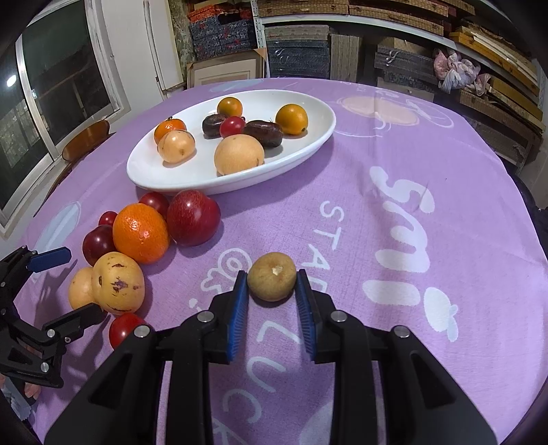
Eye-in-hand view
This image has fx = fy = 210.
> Edge to edge, how wide is the small round tan-brown fruit at (273, 275)? In mm, please.
Approximately 26 millimetres
> Straight-line distance, the white oval dish at (147, 170) to the small red cherry tomato at (233, 125)? In mm, please.
Approximately 115 millimetres
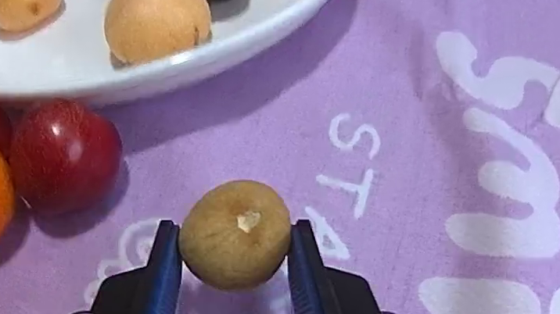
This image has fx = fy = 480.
> Straight-line distance, the white oval dish at (59, 59) to the small round tan-brown fruit at (238, 232)? In mm, please.
Approximately 153 millimetres
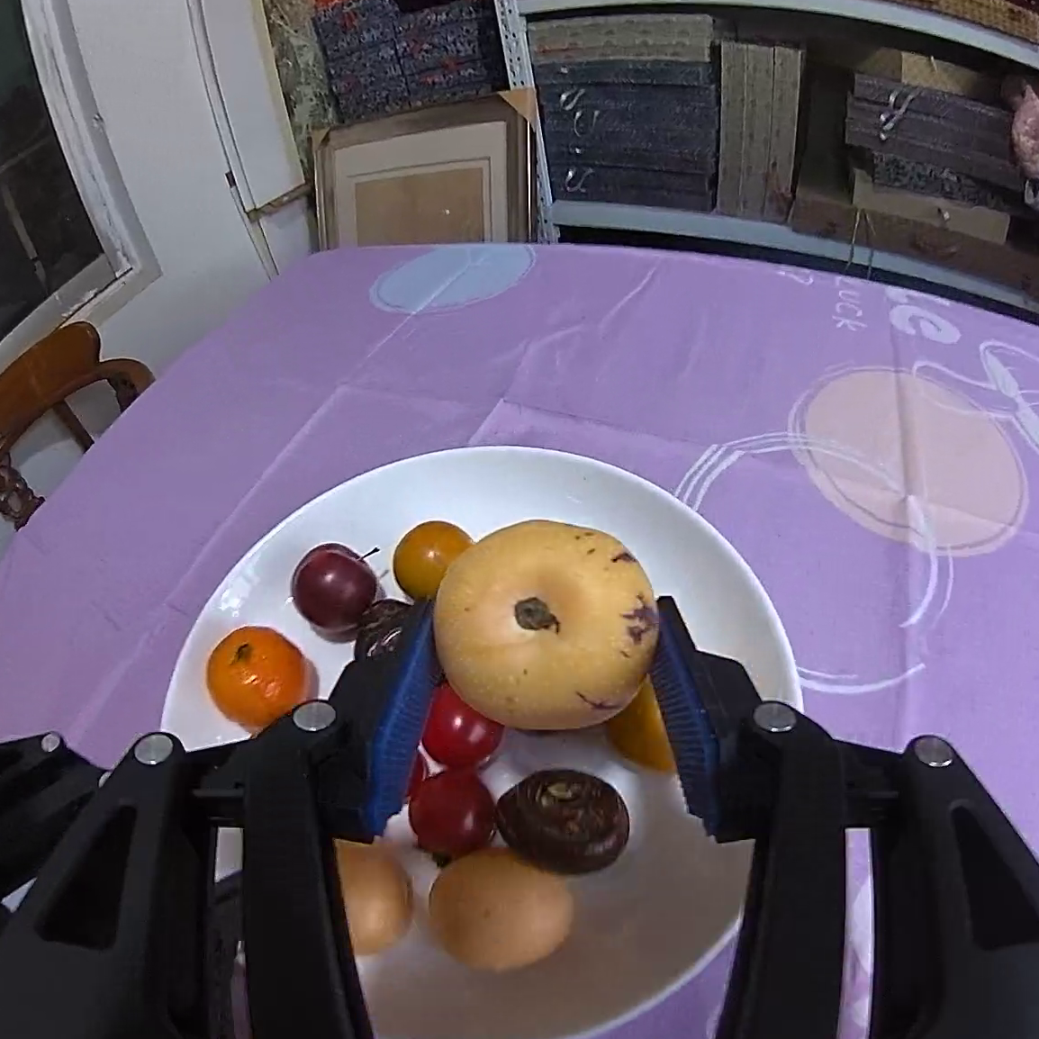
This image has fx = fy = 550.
> Straight-line distance, the red fruit at (458, 737) to the orange at (258, 676)? In mm, please.
Approximately 86 millimetres
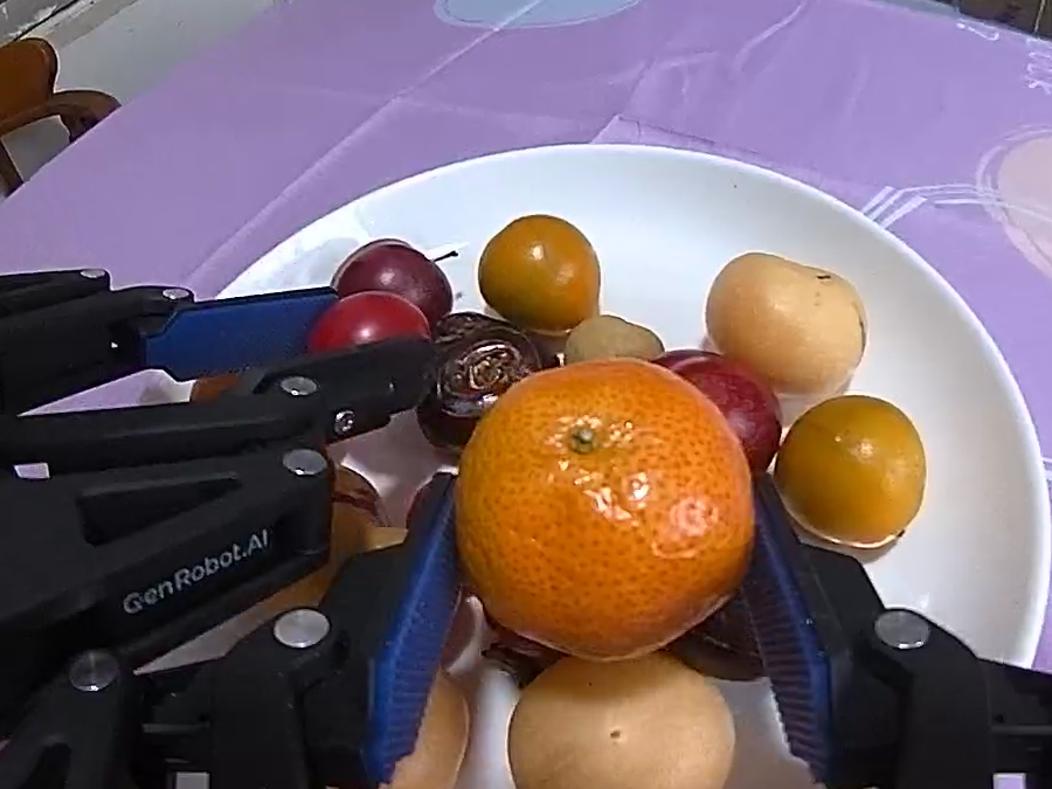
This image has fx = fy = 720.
> Straight-line distance, the mandarin at (600, 492) to the tomato at (360, 318)? In mm, please.
Approximately 101 millimetres
